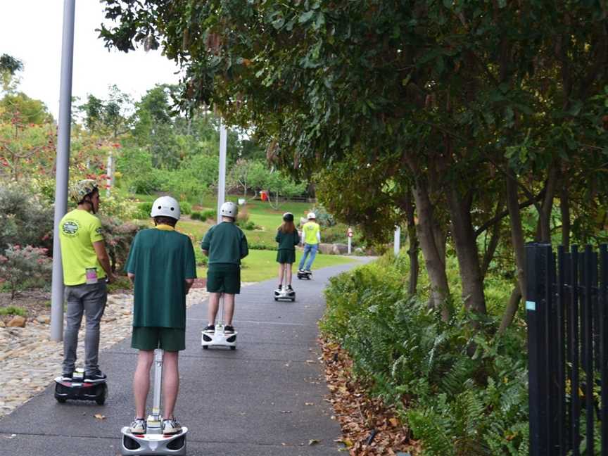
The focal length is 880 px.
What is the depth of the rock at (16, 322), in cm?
1164.8
